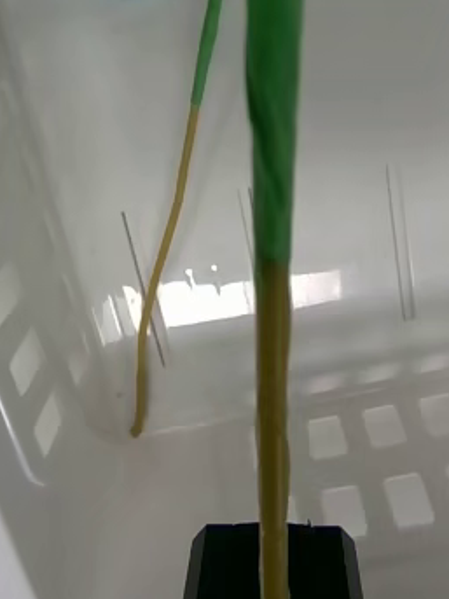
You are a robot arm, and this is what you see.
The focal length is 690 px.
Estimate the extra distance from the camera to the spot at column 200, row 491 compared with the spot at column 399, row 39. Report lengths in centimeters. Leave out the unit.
5.0
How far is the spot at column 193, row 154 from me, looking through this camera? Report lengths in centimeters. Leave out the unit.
26.5
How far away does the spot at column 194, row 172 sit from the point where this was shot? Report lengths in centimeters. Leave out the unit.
26.8
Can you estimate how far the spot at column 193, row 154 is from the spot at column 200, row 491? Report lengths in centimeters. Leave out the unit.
13.7
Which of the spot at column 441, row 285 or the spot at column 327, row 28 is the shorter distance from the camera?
spot at column 327, row 28
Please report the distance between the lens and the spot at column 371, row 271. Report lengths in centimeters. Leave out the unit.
29.1
